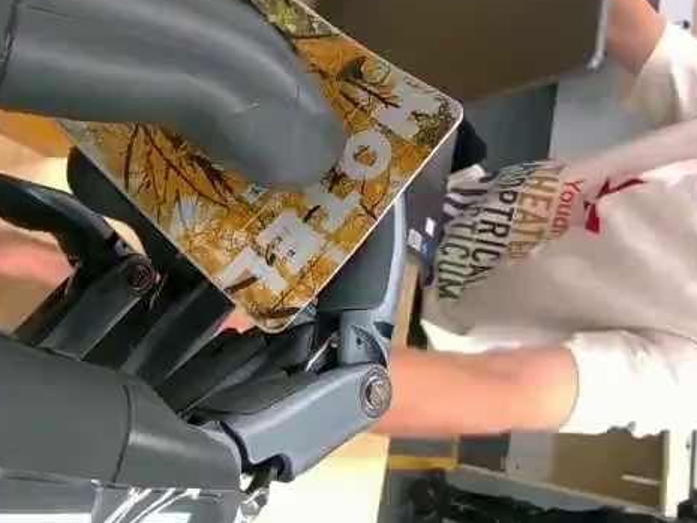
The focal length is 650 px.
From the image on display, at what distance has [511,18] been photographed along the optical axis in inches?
13.49

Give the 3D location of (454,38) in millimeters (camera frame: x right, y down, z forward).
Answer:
(61, -129, 372)

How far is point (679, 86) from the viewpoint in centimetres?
73.7

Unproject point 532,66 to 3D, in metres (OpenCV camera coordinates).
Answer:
(0.091, -0.096, 0.319)

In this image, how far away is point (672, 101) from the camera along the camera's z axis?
0.752 m

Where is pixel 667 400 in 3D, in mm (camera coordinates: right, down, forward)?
(314, 137, 647)

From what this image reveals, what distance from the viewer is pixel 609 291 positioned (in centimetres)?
73.5

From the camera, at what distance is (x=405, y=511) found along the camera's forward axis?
2104mm

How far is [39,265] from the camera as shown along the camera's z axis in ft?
1.157

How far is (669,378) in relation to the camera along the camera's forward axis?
25.60 inches

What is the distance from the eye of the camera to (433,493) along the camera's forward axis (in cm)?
196.7

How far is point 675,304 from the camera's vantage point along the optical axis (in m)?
0.693
